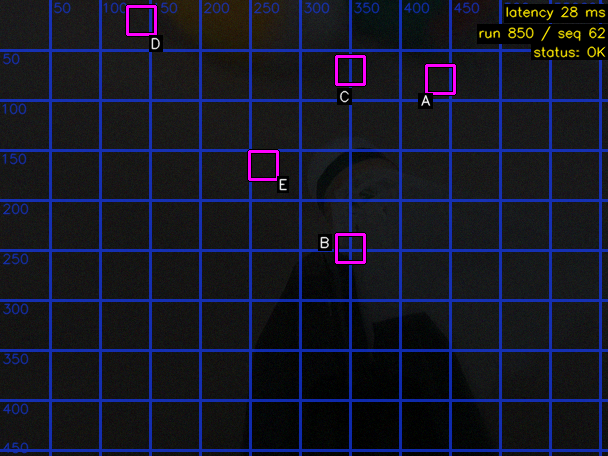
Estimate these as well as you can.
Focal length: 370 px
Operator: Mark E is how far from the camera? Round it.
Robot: 14 cm
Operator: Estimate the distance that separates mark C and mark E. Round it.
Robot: 11 cm
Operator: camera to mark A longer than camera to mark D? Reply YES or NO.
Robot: YES
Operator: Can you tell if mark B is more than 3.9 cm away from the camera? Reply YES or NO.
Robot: YES
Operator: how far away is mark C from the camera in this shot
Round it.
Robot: 21 cm
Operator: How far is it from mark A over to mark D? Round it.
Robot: 18 cm
